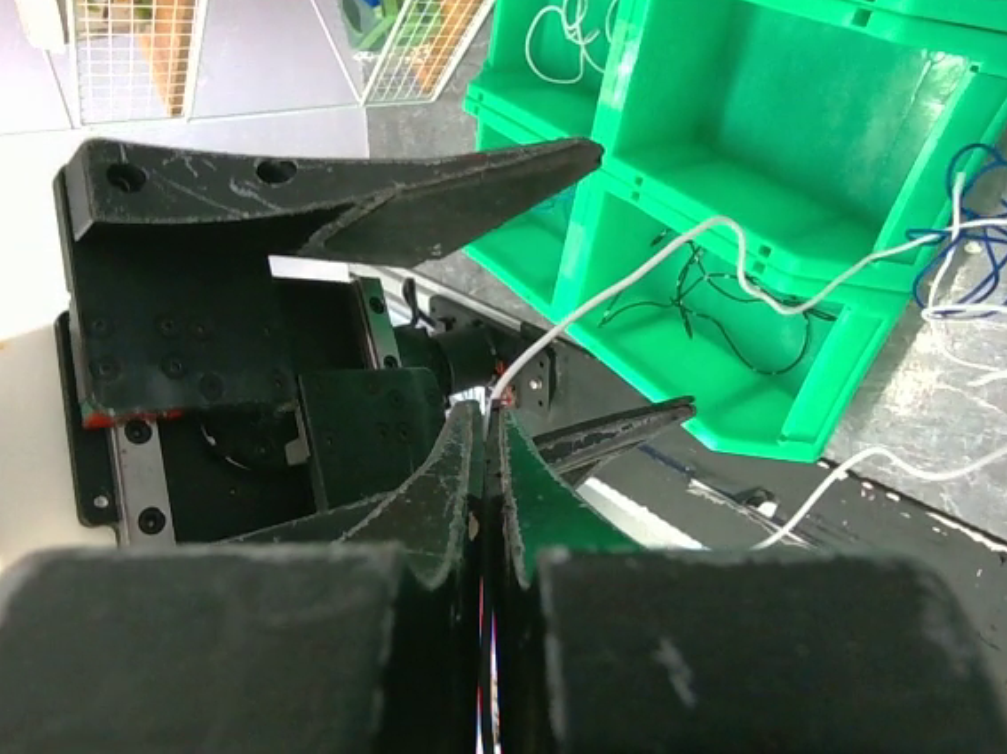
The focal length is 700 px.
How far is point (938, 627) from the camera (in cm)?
3.1
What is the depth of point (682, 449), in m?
0.53
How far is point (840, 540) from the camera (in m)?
0.44
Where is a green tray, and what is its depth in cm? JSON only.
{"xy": [807, 116], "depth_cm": 39.2}
